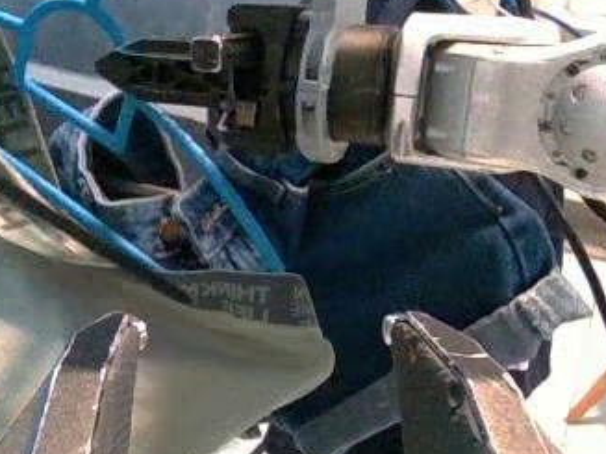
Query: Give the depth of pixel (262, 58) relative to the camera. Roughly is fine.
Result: Pixel (262, 58) sits about 12 inches away.
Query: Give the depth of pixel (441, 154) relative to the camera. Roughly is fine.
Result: Pixel (441, 154) sits about 12 inches away.
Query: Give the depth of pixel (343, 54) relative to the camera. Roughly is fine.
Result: Pixel (343, 54) sits about 12 inches away.
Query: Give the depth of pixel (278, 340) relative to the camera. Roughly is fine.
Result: Pixel (278, 340) sits about 13 inches away.
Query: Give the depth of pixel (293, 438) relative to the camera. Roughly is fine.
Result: Pixel (293, 438) sits about 22 inches away.
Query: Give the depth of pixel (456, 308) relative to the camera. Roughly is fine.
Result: Pixel (456, 308) sits about 19 inches away.
